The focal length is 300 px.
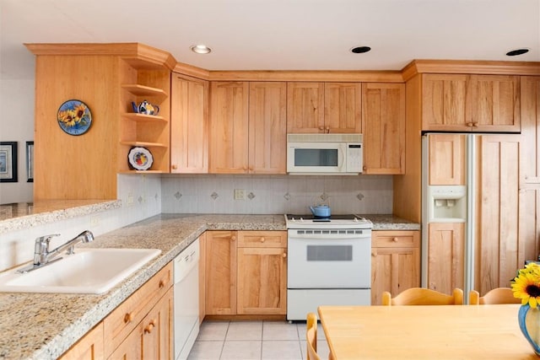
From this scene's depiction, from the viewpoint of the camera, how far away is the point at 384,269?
263 centimetres

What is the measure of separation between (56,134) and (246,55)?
1.62 metres

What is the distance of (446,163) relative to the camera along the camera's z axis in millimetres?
2492

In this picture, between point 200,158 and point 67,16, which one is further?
point 200,158

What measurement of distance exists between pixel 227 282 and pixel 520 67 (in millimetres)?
3193

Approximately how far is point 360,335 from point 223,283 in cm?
177

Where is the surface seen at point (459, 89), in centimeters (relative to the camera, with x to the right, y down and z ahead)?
(167, -80, 260)

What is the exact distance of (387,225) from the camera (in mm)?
2613

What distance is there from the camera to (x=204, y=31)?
205 cm

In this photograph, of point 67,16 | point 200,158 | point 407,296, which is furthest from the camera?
point 200,158

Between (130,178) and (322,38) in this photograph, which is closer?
(322,38)

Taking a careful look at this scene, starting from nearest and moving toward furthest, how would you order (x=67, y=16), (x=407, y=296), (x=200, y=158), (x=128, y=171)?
(x=407, y=296)
(x=67, y=16)
(x=128, y=171)
(x=200, y=158)

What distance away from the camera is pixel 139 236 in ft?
6.86

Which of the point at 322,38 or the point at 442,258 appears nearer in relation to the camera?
the point at 322,38

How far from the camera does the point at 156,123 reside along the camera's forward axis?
2.62 meters

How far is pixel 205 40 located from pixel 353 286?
2.34m

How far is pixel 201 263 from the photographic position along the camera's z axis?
2.53 m

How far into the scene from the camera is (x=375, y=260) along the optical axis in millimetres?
2621

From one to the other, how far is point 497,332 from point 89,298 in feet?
5.00

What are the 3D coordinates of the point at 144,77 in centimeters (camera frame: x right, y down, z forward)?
(-110, -89, 258)

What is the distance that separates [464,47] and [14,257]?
3193 mm

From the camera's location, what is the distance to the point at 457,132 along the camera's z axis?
2576 mm

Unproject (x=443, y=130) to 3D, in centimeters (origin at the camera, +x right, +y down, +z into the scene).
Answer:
(152, -44, 259)
